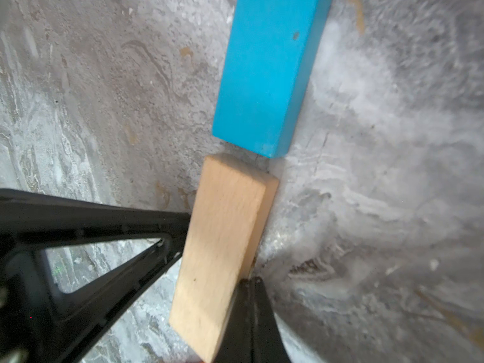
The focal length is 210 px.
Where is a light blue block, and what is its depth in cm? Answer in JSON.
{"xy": [280, 9], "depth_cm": 6.7}
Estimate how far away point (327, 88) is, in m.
0.077
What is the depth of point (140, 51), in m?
0.122
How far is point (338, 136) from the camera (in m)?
0.077
